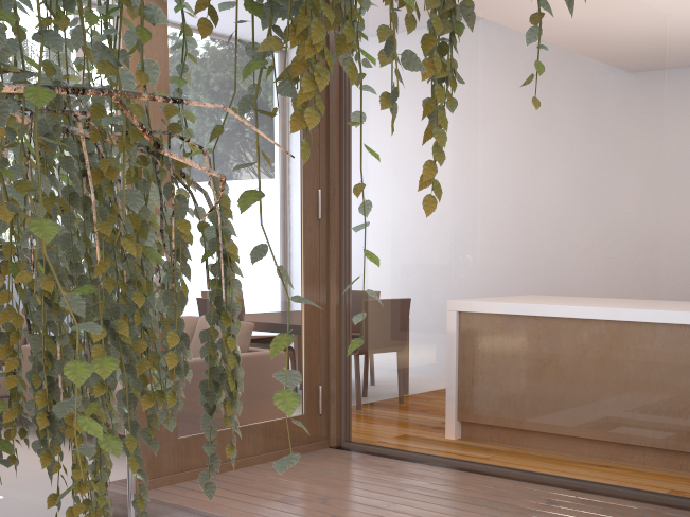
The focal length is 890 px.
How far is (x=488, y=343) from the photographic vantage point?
410 centimetres

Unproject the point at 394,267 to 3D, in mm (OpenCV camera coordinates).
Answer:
(237, 43, 4521)

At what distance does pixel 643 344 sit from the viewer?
138 inches

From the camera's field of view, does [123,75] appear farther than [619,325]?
No

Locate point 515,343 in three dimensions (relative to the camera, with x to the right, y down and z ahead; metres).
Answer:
(0.75, 0.38, 3.99)

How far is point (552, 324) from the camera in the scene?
3845mm

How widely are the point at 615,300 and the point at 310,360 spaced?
170 centimetres

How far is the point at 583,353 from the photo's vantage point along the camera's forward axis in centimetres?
373

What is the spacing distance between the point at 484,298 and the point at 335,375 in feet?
3.35

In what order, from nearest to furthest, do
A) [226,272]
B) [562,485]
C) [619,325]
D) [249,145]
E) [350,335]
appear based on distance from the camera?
[226,272] < [619,325] < [562,485] < [249,145] < [350,335]

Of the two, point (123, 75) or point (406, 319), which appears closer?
point (123, 75)

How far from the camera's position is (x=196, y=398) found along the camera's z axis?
4241mm

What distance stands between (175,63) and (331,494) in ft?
6.38

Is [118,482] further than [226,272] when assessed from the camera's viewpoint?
Yes

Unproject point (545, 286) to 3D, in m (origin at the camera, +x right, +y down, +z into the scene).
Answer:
(0.86, 0.11, 3.88)

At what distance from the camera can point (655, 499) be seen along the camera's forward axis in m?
3.45

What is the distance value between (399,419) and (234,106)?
5.44ft

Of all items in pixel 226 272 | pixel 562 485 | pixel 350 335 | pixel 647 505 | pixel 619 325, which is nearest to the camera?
pixel 226 272

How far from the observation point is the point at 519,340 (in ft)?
13.0

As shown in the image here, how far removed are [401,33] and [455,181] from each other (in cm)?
79

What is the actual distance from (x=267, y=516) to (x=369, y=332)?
132 centimetres

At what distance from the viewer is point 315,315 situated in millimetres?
4704

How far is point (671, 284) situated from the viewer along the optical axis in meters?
3.43
